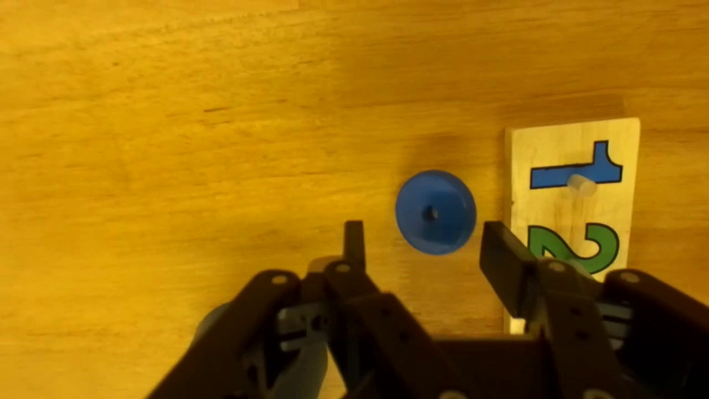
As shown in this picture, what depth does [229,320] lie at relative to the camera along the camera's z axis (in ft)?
0.324

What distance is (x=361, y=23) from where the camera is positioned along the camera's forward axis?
0.596 feet

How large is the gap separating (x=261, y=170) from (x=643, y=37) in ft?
0.603

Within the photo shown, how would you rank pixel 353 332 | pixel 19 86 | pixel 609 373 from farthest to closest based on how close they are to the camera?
1. pixel 19 86
2. pixel 353 332
3. pixel 609 373

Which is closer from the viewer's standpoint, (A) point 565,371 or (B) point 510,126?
(A) point 565,371

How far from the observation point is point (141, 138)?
0.668 ft

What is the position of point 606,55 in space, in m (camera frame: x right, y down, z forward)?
(0.111, -0.064, 0.180)

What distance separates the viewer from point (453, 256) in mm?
213

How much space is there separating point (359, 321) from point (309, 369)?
137mm

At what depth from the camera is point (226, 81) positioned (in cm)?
19.3

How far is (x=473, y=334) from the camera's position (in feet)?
0.745

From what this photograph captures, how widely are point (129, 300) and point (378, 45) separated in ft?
0.643

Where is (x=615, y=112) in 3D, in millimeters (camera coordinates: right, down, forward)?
(120, -41, 187)

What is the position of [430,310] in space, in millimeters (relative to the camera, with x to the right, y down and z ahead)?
(42, 60, 224)

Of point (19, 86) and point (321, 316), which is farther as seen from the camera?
point (19, 86)

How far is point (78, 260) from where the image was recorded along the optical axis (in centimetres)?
22.7

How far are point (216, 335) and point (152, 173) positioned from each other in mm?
144

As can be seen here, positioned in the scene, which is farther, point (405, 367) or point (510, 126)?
point (510, 126)

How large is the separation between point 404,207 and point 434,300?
0.218ft

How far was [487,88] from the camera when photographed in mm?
187

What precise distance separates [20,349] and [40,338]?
18 millimetres

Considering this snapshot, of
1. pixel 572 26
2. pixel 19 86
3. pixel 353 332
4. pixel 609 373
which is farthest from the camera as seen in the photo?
pixel 19 86

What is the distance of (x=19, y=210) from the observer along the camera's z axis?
0.722 feet
